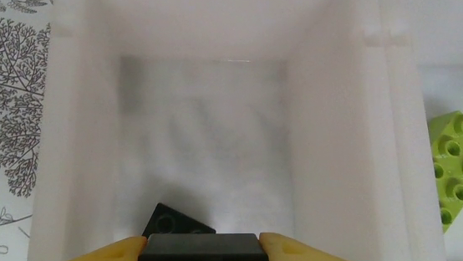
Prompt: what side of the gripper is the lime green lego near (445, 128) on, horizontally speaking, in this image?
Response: right

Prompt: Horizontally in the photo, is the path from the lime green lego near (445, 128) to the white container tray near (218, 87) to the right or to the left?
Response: left

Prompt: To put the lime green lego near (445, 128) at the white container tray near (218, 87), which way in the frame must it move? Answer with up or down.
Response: up

